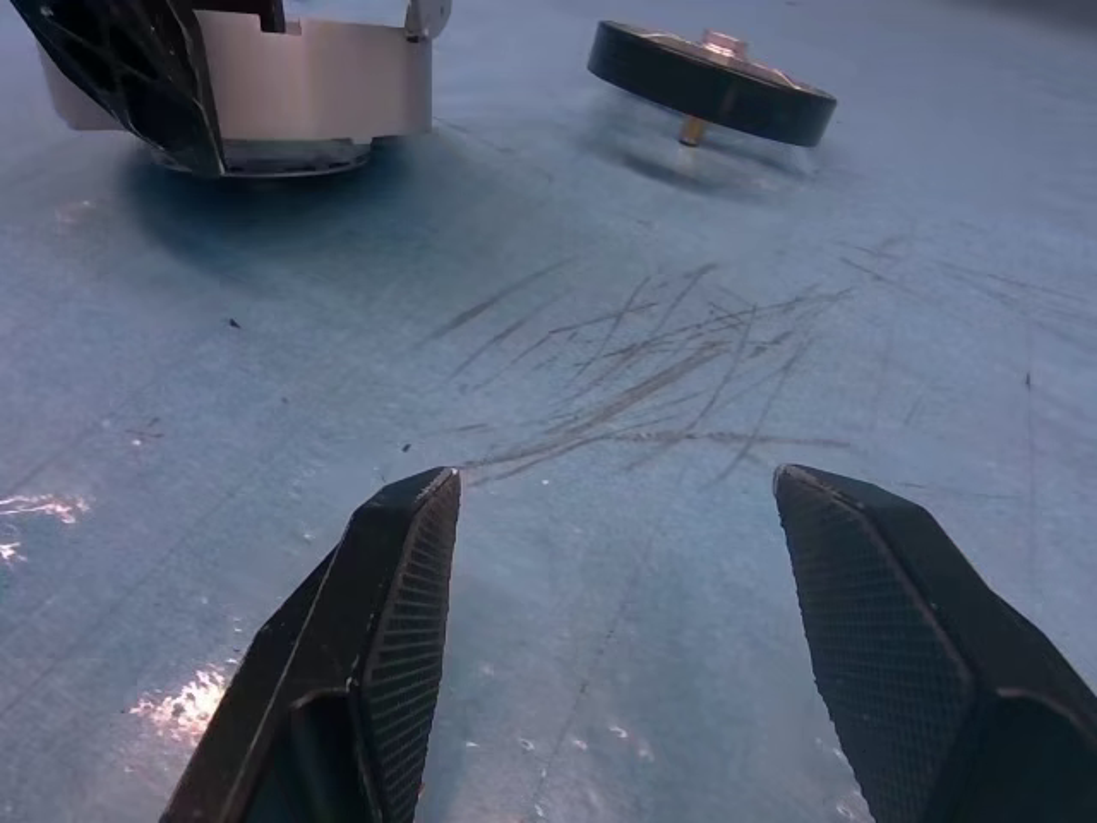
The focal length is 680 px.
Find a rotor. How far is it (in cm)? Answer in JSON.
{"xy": [713, 78], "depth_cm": 20.5}
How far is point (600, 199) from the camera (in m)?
0.216
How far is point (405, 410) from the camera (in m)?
0.148
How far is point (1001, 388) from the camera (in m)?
0.181
